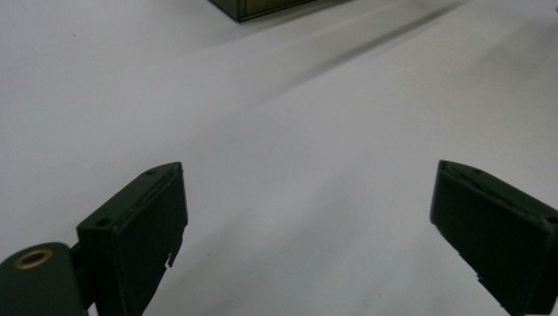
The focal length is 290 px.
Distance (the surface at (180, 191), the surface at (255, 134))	9 cm.
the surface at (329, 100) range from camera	19 cm.
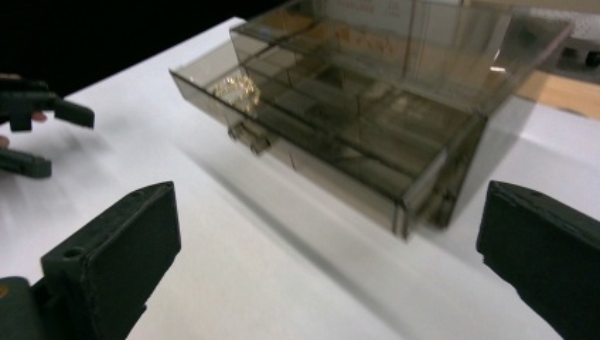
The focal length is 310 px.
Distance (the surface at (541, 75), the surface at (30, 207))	46 cm.
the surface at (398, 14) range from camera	30 cm.
